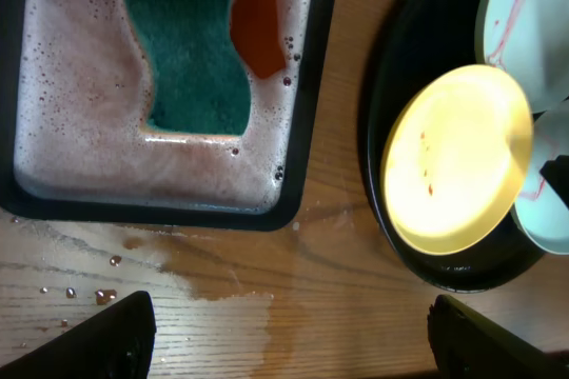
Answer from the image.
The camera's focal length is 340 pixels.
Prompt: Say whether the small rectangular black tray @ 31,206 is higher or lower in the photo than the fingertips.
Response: higher

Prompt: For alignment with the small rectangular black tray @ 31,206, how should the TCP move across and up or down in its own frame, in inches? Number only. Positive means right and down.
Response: (-6.3, 1.1)

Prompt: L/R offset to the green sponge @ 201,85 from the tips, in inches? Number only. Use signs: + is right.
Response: -2.4

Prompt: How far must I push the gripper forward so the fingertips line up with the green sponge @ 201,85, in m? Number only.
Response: 0.164

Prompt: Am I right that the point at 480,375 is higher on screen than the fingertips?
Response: no

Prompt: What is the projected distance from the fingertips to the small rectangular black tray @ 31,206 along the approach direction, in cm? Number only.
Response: 11.1

